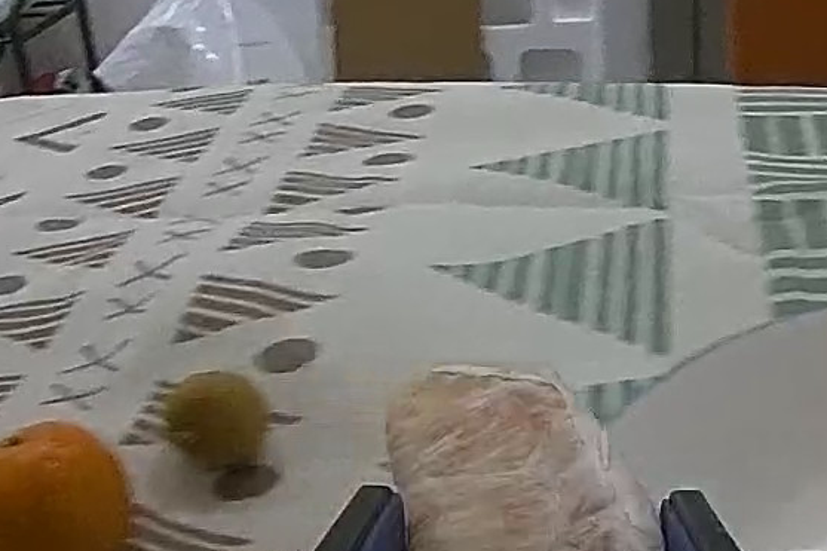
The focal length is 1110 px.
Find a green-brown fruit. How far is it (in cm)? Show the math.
Position in the image: (220, 416)
Endpoints: (216, 370), (216, 470)
Span in pixels = 470 - 370 = 100 px
True span ≈ 2.6 cm
Distance from the camera = focal length * true span / span in pixels = 1110 * 2.6 / 100 = 28.9 cm
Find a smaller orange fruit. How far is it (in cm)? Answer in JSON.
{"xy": [46, 502], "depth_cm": 23.1}
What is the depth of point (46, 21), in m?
1.765
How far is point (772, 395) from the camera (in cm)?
24.7
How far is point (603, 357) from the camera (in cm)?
30.7
